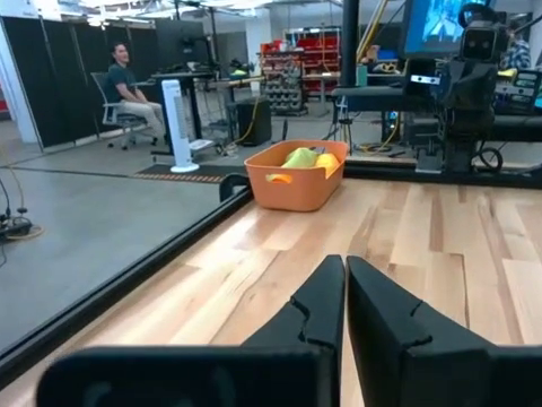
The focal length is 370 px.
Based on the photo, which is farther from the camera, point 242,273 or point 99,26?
point 99,26

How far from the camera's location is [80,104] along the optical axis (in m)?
4.384

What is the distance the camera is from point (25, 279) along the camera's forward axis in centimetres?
197.0

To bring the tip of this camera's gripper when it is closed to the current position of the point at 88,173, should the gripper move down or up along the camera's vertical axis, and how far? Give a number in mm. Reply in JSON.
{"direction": "up", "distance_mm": 286}

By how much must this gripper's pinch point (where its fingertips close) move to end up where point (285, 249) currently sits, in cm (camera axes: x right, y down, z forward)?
(-0.4, 3.3, 31.9)

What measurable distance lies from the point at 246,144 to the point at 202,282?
354.0 centimetres

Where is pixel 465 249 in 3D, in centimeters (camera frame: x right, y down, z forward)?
(21.1, 5.0, 37.5)

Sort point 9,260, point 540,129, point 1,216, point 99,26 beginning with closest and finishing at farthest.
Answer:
point 540,129
point 9,260
point 1,216
point 99,26

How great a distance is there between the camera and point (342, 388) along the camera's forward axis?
0.251 metres

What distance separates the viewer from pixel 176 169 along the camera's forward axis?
3314mm

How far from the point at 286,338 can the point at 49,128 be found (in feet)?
16.040

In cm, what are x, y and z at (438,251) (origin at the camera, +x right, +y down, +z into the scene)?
(18.2, 5.2, 37.9)

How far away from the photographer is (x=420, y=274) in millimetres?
351

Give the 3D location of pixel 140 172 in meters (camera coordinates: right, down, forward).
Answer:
(-1.121, -0.270, 3.319)

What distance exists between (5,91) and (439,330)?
16.618ft

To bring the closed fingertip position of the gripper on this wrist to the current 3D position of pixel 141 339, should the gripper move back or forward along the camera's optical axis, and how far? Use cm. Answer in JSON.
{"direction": "forward", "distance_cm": 21.9}

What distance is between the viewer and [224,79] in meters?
4.113

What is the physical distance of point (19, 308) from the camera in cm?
175.8

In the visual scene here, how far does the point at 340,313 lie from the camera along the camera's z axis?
0.068 metres

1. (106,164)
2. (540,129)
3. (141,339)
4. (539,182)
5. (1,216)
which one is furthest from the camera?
(106,164)

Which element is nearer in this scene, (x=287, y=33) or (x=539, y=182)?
(x=539, y=182)

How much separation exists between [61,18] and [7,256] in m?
3.060

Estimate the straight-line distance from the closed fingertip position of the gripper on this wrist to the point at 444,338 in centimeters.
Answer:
5.1

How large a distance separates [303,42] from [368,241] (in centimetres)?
414.2

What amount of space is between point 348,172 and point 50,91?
4.481 metres

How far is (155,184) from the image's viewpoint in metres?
3.017

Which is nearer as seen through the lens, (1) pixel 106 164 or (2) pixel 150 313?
(2) pixel 150 313
